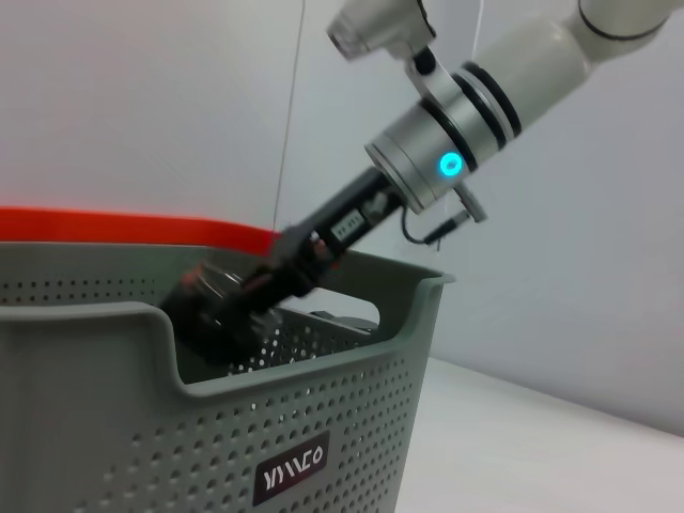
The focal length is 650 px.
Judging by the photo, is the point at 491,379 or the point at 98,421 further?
the point at 491,379

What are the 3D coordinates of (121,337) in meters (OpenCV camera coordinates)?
(-0.074, 0.026, 0.226)

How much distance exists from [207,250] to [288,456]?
0.296m

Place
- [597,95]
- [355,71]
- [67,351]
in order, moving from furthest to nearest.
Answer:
[597,95], [355,71], [67,351]

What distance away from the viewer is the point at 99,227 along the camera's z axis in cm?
50.5

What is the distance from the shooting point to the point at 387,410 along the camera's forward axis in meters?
0.408

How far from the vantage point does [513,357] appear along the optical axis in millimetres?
944

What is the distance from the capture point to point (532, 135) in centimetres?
92.0

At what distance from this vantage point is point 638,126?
2.803 feet

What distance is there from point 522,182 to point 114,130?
60.8 cm

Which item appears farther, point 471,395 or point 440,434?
point 471,395

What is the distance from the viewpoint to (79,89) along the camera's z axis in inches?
18.76

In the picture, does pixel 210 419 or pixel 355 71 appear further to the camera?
pixel 355 71

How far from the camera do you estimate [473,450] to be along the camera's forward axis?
66.4 cm

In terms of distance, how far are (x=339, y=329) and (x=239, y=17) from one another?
0.290m

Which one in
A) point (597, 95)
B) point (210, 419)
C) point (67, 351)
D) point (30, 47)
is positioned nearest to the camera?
point (67, 351)

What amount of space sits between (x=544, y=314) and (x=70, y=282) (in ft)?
2.155

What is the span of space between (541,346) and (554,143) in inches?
11.20

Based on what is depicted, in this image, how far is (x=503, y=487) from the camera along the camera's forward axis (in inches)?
23.16

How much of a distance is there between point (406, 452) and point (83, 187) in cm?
30.8

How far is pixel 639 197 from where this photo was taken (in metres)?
0.856

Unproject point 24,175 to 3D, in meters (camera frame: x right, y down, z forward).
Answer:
(-0.216, -0.060, 0.458)

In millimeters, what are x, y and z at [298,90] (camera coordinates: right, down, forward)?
(-37, -174, 664)
